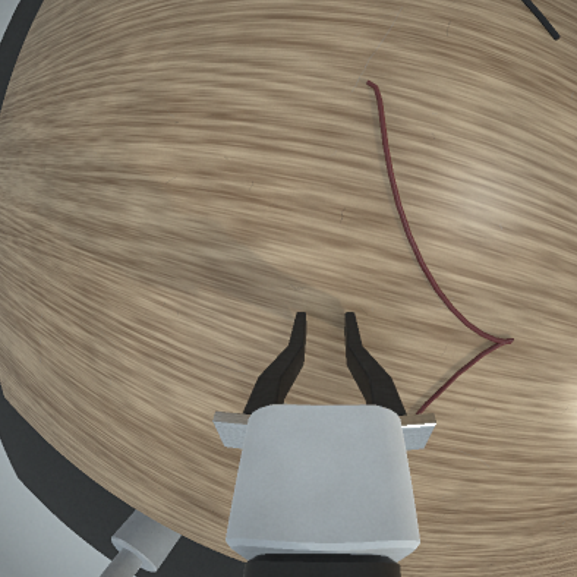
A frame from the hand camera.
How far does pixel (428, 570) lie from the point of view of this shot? 21 cm
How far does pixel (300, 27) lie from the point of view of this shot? 15 cm
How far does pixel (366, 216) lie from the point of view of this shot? 17 cm
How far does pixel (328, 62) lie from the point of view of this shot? 15 cm
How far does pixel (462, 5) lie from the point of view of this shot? 12 cm
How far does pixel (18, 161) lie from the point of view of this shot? 25 cm
